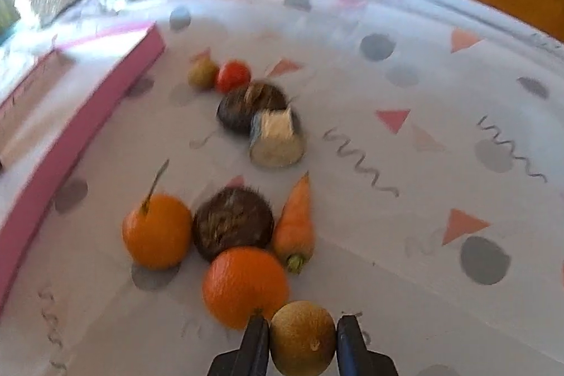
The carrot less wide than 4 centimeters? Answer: yes
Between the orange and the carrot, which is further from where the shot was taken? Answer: the carrot
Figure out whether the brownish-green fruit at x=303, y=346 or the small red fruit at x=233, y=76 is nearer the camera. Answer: the brownish-green fruit
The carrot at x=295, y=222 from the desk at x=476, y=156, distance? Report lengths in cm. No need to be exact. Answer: about 14 centimeters
